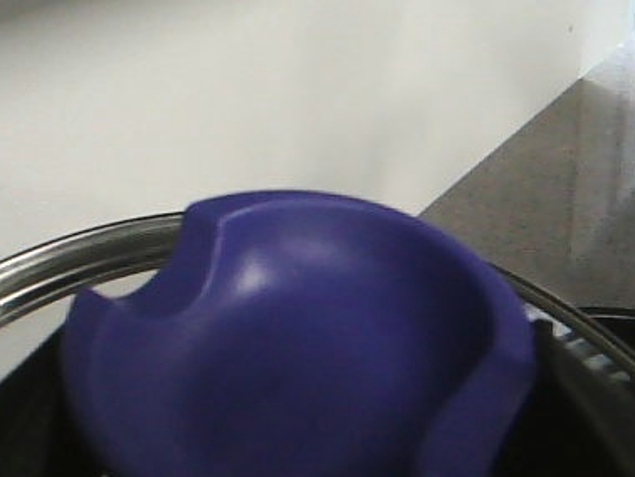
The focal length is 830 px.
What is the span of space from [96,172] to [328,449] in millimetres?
315

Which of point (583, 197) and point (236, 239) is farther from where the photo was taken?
point (583, 197)

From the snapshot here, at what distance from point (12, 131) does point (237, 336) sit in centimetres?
27.4

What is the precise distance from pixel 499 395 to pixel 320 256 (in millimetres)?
33

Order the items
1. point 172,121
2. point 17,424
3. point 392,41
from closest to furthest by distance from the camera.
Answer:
point 17,424, point 172,121, point 392,41

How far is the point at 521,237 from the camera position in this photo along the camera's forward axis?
2.047ft

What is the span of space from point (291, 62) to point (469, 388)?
398 millimetres

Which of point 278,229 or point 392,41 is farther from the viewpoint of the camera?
point 392,41

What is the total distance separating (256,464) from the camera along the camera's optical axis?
9.8 cm

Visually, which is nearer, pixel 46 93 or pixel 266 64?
pixel 46 93

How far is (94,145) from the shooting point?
0.386m

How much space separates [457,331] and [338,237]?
22 millimetres

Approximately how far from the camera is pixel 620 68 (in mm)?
863

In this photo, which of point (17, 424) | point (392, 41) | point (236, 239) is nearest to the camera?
point (17, 424)

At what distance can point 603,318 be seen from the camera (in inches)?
13.88

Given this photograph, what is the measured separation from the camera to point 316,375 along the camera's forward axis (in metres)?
0.108

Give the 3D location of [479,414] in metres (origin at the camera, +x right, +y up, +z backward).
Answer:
(0.018, -0.020, -0.097)

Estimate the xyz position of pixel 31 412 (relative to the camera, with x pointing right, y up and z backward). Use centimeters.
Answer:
(-3.3, -2.0, -9.8)

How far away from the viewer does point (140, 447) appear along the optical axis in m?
0.091

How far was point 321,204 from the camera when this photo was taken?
12.1 cm

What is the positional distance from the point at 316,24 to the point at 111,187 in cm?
16.7

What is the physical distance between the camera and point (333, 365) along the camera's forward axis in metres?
0.109

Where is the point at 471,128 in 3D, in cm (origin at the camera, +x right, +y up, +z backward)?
(13.0, 9.3, -69.3)
